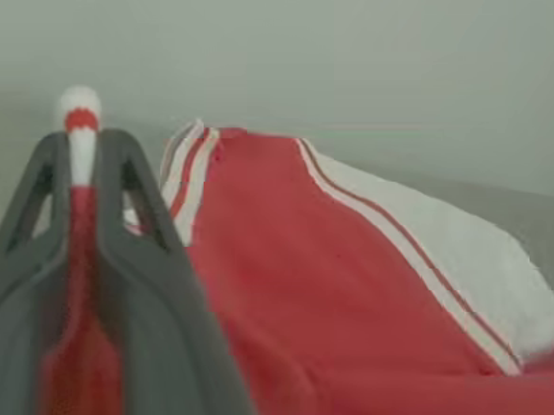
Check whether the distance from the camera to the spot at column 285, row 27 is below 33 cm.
no
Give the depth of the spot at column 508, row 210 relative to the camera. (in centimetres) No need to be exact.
59
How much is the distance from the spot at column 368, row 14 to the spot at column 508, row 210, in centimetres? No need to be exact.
20
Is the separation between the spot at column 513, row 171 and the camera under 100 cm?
yes
